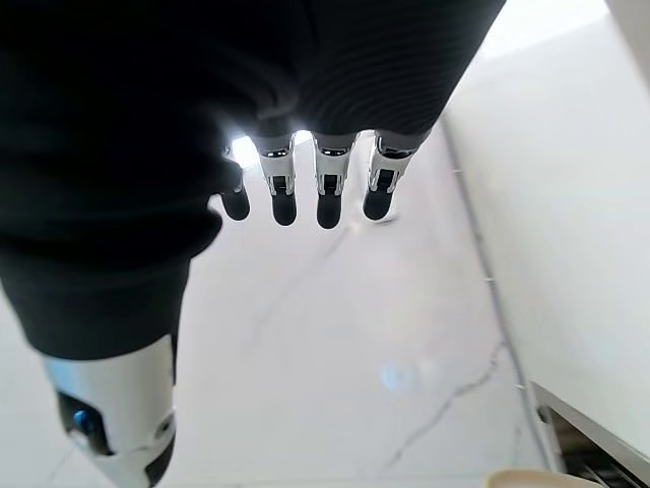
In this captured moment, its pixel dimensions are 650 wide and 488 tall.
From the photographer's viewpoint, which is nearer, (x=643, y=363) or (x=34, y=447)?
(x=643, y=363)

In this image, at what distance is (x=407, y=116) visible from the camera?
86 mm

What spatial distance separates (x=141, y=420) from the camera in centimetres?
6.9

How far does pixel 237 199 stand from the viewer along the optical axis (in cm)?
17.7

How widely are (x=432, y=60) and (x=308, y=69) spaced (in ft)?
0.08

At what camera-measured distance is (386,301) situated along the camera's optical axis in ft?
2.45

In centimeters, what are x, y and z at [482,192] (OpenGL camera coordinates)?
(33.4, 13.3, -62.1)

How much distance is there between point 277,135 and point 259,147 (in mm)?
26

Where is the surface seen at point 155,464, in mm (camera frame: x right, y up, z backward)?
(-39, -51, -81)

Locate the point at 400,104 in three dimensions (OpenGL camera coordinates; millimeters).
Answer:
(23, 39, -80)

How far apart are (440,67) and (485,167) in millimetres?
550

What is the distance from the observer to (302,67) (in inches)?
2.46

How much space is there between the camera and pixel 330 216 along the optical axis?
0.693 feet

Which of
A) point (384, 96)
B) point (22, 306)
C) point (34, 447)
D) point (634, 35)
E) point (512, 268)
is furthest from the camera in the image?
point (34, 447)

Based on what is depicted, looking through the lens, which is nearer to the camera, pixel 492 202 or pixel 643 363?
pixel 643 363

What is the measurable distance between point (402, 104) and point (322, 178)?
3.90 inches

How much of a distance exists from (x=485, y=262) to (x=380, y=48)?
2.343 ft

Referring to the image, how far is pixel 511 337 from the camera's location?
0.64 metres

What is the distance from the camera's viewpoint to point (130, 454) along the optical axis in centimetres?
7.0

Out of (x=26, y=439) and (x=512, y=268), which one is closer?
(x=512, y=268)

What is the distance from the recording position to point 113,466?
0.07 m

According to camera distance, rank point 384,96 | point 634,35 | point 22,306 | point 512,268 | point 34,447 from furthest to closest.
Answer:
point 34,447 > point 512,268 > point 634,35 > point 384,96 > point 22,306

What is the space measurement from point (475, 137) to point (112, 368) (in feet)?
2.06
